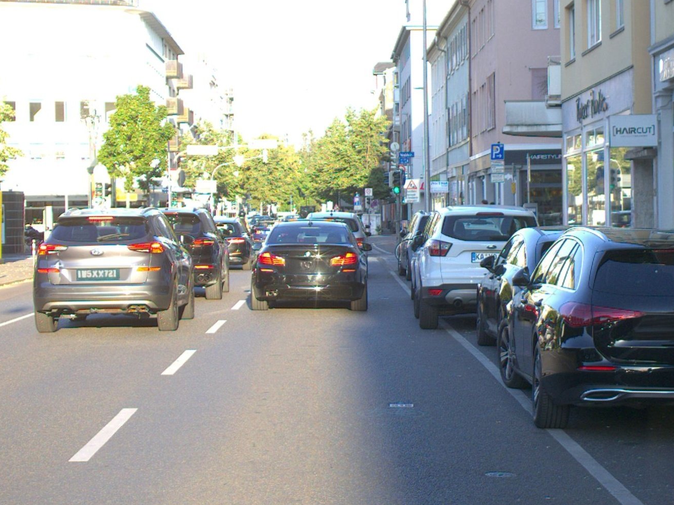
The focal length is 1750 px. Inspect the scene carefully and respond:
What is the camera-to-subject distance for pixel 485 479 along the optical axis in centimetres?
1055

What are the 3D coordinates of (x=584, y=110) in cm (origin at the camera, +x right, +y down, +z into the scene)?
(643, -368, 4539)

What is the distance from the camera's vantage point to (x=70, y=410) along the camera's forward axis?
14.0 m

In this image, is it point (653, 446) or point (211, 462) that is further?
point (653, 446)

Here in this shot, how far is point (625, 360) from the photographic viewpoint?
38.1ft

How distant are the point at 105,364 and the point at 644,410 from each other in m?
7.53

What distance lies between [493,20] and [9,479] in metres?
65.1

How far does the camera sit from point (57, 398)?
1471cm

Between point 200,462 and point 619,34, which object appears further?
point 619,34

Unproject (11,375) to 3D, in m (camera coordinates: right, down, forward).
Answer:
(-3.18, 1.20, 17.19)

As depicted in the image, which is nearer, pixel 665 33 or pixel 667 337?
pixel 667 337

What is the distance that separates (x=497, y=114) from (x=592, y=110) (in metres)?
28.7

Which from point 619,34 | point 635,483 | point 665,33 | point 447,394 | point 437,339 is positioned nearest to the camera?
point 635,483

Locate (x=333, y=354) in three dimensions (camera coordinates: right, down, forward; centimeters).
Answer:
(-4, 114, 1959)

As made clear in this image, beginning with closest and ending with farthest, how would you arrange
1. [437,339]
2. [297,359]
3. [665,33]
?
[297,359]
[437,339]
[665,33]

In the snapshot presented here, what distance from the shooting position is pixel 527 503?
9582 millimetres

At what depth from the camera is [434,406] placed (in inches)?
562

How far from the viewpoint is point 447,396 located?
1504cm

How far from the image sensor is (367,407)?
14.2 meters

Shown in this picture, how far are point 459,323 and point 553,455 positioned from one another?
1369 centimetres

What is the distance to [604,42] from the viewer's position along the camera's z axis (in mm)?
42835

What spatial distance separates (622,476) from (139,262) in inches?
509

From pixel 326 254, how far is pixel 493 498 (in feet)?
58.1
